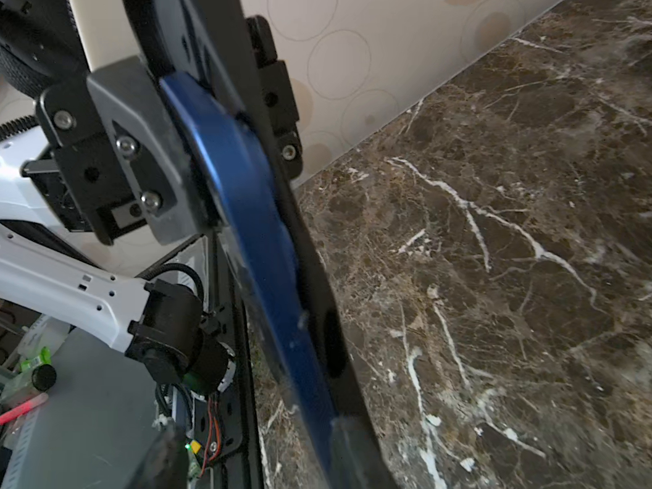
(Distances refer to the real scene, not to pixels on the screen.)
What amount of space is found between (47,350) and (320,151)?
641mm

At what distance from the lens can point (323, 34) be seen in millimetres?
616

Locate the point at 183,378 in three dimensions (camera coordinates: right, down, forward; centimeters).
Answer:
(-16.1, 13.9, 45.8)

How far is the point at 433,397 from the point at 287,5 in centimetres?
50.6

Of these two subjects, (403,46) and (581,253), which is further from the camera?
(403,46)

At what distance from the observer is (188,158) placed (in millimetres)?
110

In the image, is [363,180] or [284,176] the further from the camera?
[363,180]

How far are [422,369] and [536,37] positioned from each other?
464 mm

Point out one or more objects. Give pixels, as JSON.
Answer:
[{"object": "blue phone", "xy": [246, 223]}]

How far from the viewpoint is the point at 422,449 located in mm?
380

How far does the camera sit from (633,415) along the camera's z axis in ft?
1.09

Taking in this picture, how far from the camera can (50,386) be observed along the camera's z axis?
0.72 metres

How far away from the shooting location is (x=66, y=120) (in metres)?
0.14

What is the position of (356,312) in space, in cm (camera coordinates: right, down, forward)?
(3.1, 7.0, 49.1)

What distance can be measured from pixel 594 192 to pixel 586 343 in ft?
0.48

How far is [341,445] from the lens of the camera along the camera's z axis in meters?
0.09

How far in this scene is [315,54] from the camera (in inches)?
24.81

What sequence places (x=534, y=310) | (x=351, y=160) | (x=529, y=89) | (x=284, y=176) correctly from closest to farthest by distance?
1. (x=284, y=176)
2. (x=534, y=310)
3. (x=529, y=89)
4. (x=351, y=160)
